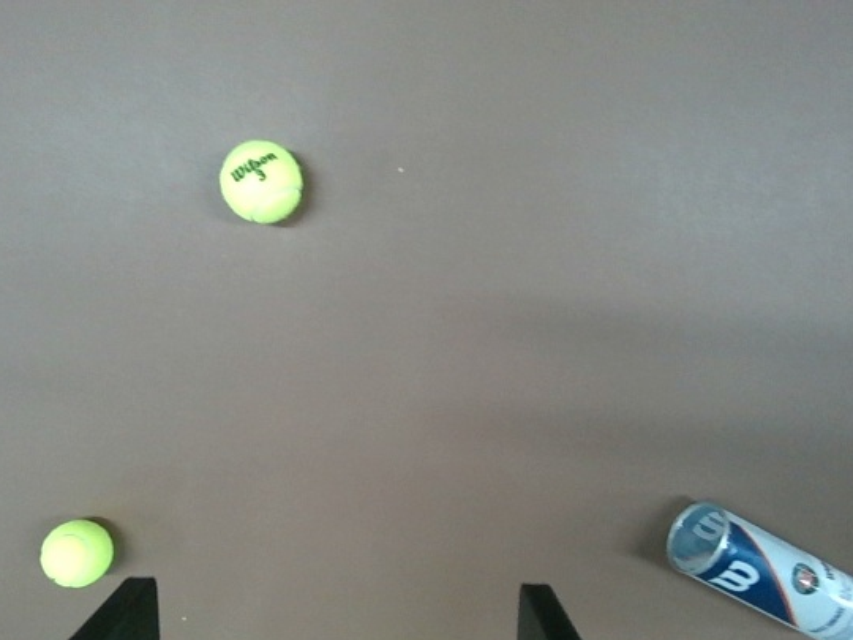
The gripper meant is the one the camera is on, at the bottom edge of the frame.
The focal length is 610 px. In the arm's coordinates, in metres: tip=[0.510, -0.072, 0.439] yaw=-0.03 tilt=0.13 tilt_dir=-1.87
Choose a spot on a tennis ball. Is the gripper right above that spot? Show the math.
Tennis ball: pixel (263, 177)
Where the gripper would land: (383, 351)
Error right in the image ≈ -0.095 m
Error up in the image ≈ 0.157 m
Image right, in the arm's axes = (cos(yaw), sin(yaw)) = (cos(-0.03), sin(-0.03)) = (1.000, -0.030)
Image up, in the arm's axes = (-sin(yaw), cos(yaw)) = (0.030, 1.000)
Move = error right × image right + error up × image up = -0.095 × (1.000, -0.030) + 0.157 × (0.030, 1.000) = (-0.090, 0.160) m
New position = tip + move = (0.510, -0.072) + (-0.090, 0.160) = (0.420, 0.088) m
Length of the move = √((-0.090)² + 0.160²) = 0.184 m
Lined up (within 0.02 m)? 0.184 ≥ 0.02, so no
